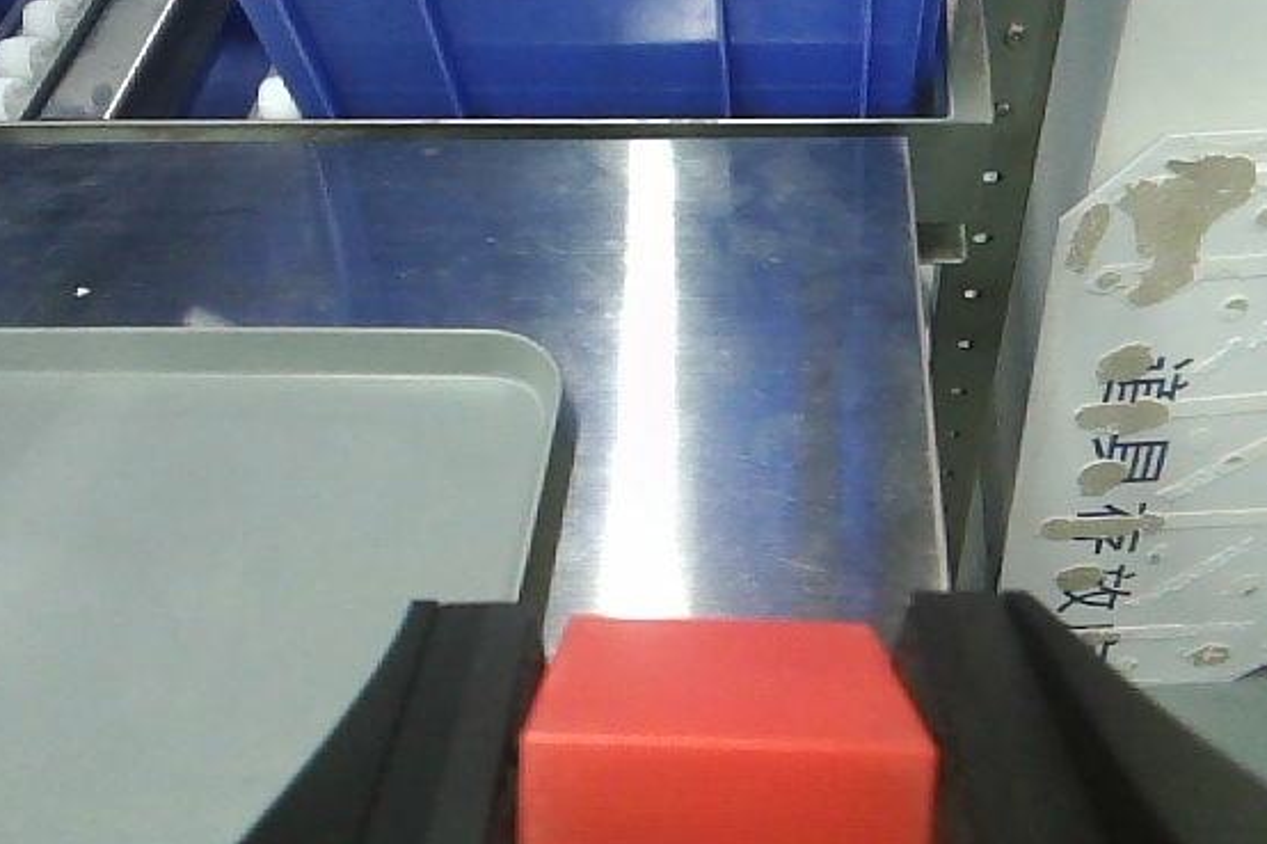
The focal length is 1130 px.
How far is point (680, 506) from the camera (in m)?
0.361
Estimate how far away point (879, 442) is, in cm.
37.6
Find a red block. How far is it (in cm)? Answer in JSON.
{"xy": [723, 776], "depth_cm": 8.5}
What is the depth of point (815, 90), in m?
0.519
